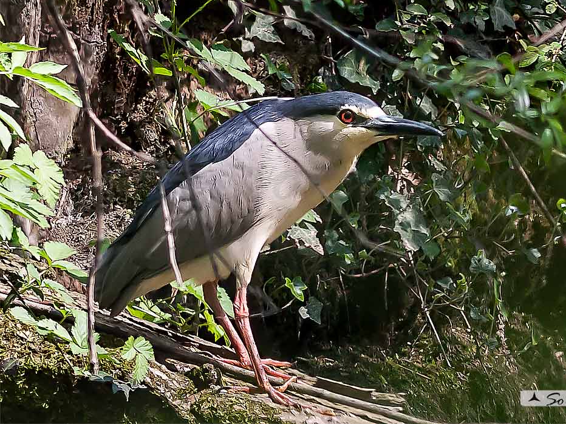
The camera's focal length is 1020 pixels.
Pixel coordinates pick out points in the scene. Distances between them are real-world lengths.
- Distance (point (529,292), point (340,238)): 0.3 m
- depth of the bird seen at (245,203): 1.1 m
- dist the bird seen at (245,203) to point (412,318): 0.4 m
